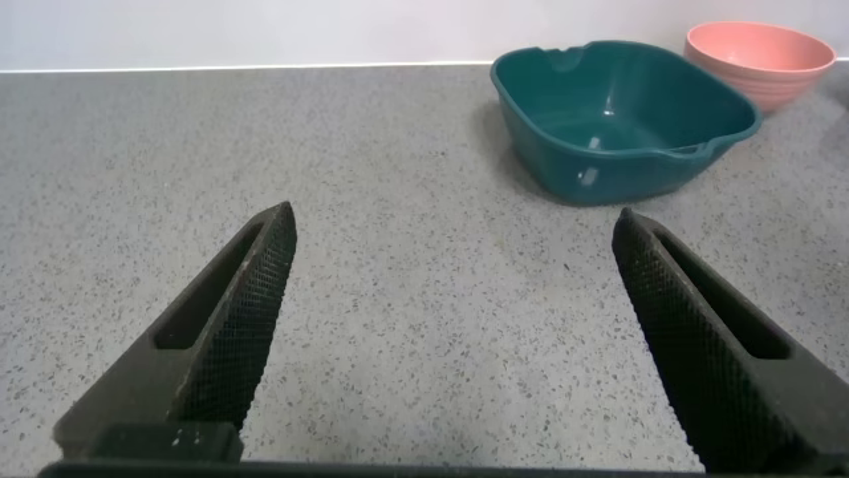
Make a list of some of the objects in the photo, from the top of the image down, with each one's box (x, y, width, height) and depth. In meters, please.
pink bowl: [685, 21, 151, 91]; 0.507 m
teal plastic bowl: [491, 41, 270, 163]; 0.480 m

